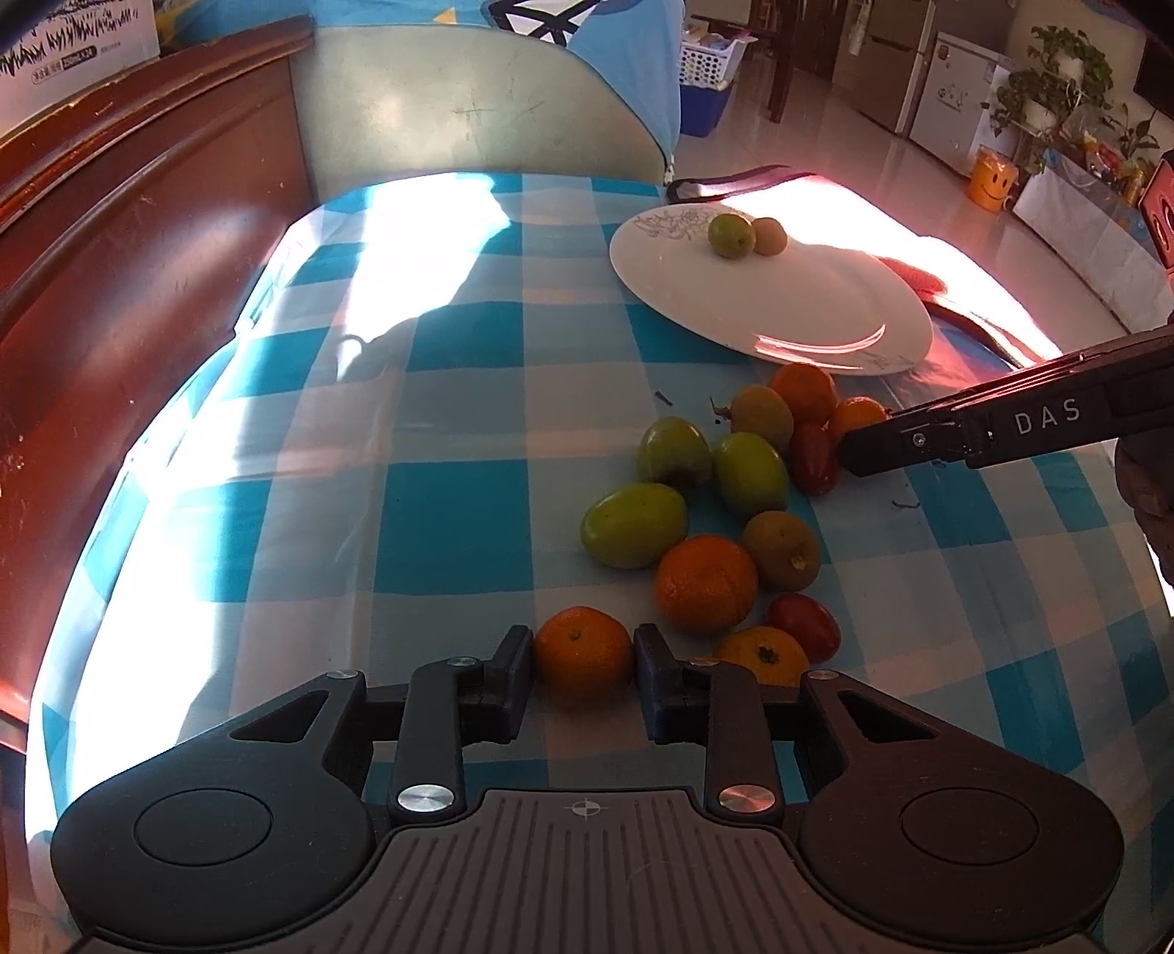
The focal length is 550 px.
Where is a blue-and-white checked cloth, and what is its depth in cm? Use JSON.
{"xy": [368, 485], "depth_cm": 20.3}
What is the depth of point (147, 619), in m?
0.163
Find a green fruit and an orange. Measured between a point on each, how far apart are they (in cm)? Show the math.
Green fruit: at (637, 521), depth ≈ 17.6 cm
Orange: at (706, 581), depth ≈ 16.1 cm
Offset in the image plane ≈ 2.7 cm
Depth offset = 17.6 - 16.1 = 1.5 cm
Total distance = √(offset in the image plane² + depth offset²) = √(2.7² + 1.5²) = 3.1 cm
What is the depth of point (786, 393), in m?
0.222
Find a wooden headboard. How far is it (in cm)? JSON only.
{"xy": [189, 220], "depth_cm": 20.9}
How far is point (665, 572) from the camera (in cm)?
16.6
